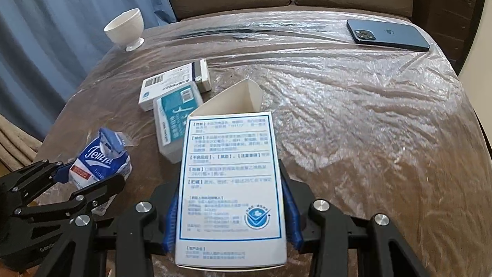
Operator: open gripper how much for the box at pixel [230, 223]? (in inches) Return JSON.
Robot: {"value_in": 1.7}
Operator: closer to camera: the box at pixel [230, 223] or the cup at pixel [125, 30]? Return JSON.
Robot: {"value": "box"}
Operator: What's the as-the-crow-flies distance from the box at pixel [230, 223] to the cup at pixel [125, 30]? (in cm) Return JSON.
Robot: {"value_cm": 40.6}
